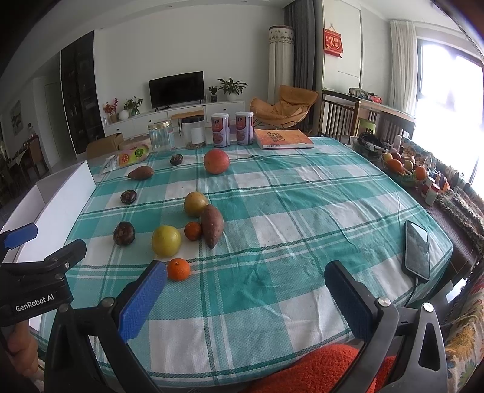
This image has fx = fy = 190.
**Assuming the big orange at [216, 161] and the yellow citrus were identical in real size, which would cover fewer pixels, the big orange at [216, 161] or the yellow citrus?**
The big orange

**Moving at the same steady speed straight from the camera, which could the gripper reach first, the dark mangosteen or the big orange at [216, 161]?**
The dark mangosteen

**From the camera's view, which side of the dark mangosteen should you push, right or left, to slide it away from the sweet potato?**
Right

**Moving the book only sideways to close the gap with the greenish fruit at [196, 204], does it go left or right?**
Left

**If both were the same real size, which would look smaller in the photo: the greenish fruit at [196, 204] or the book?**
The book

**If this photo were placed immediately to the right of another photo, would the dark mangosteen be closer to the join than to this photo's outer edge?**
Yes

